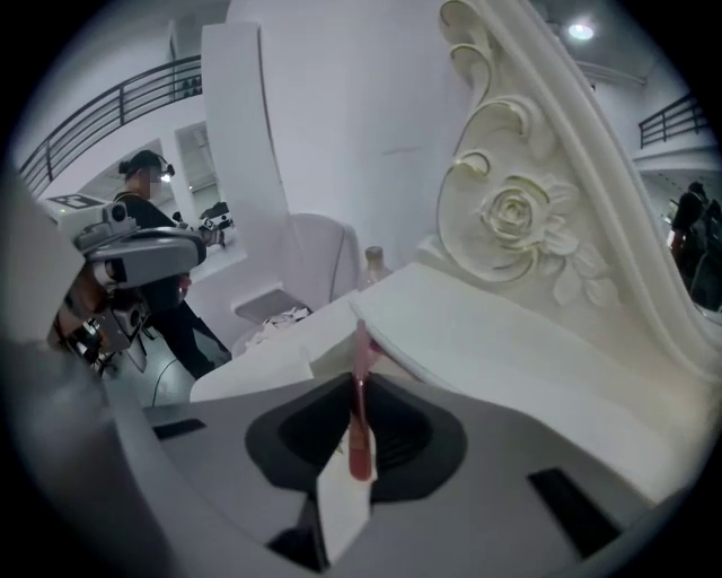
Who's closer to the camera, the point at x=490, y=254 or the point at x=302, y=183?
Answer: point at x=490, y=254
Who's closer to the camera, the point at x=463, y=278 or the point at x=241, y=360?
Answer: point at x=463, y=278
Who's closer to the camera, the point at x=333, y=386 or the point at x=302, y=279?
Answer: point at x=333, y=386
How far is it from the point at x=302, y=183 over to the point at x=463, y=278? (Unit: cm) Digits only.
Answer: 53.4
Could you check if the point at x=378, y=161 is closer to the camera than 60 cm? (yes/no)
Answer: Yes.
